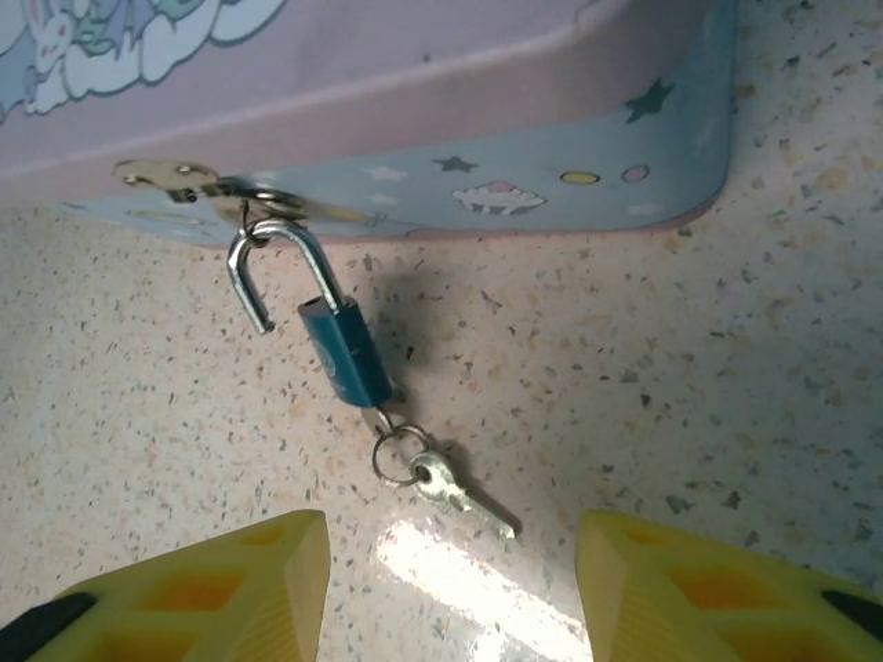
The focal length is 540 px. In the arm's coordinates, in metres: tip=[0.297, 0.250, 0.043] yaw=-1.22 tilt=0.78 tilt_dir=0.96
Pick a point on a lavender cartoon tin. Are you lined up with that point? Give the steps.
Lavender cartoon tin: pixel (455, 111)
Going straight down, the gripper lands at: (525, 508)
Error right in the image ≈ 0.021 m (measured parallel to the ground, though from here the point appears left of the landing spot)
Error up in the image ≈ 0.054 m
Image right, in the arm's axes = (cos(yaw), sin(yaw)) = (cos(-1.22), sin(-1.22)) = (0.344, -0.939)
Image up, in the arm's axes = (-sin(yaw), cos(yaw)) = (0.939, 0.344)
Move = error right × image right + error up × image up = 0.021 × (0.344, -0.939) + 0.054 × (0.939, 0.344) = (0.058, -0.001) m
Target = tip + move = (0.297, 0.250) + (0.058, -0.001) = (0.355, 0.249) m
Distance to move = √(0.058² + (-0.001)²) = 0.058 m
Lined up (within 0.02 m)? 0.058 ≥ 0.02, so no
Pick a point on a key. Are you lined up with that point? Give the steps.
Key: pixel (468, 497)
Going straight down, the gripper lands at: (525, 508)
Error right in the image ≈ -0.014 m
Error up in the image ≈ 0.002 m
Image right, in the arm's axes = (cos(yaw), sin(yaw)) = (cos(-1.22), sin(-1.22)) = (0.344, -0.939)
Image up, in the arm's axes = (-sin(yaw), cos(yaw)) = (0.939, 0.344)
Move = error right × image right + error up × image up = -0.014 × (0.344, -0.939) + 0.002 × (0.939, 0.344) = (-0.003, 0.014) m
Target = tip + move = (0.297, 0.250) + (-0.003, 0.014) = (0.294, 0.264) m
Distance to move = √((-0.003)² + 0.014²) = 0.014 m
Lined up (within 0.02 m)? 0.014 < 0.02, so yes
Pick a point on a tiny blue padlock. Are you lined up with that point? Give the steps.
Tiny blue padlock: pixel (344, 352)
Going straight down, the gripper lands at: (525, 508)
Error right in the image ≈ -0.032 m
Error up in the image ≈ 0.035 m
Image right, in the arm's axes = (cos(yaw), sin(yaw)) = (cos(-1.22), sin(-1.22)) = (0.344, -0.939)
Image up, in the arm's axes = (-sin(yaw), cos(yaw)) = (0.939, 0.344)
Move = error right × image right + error up × image up = -0.032 × (0.344, -0.939) + 0.035 × (0.939, 0.344) = (0.022, 0.042) m
Target = tip + move = (0.297, 0.250) + (0.022, 0.042) = (0.319, 0.292) m
Distance to move = √(0.022² + 0.042²) = 0.047 m
Lined up (within 0.02 m)? 0.047 ≥ 0.02, so no
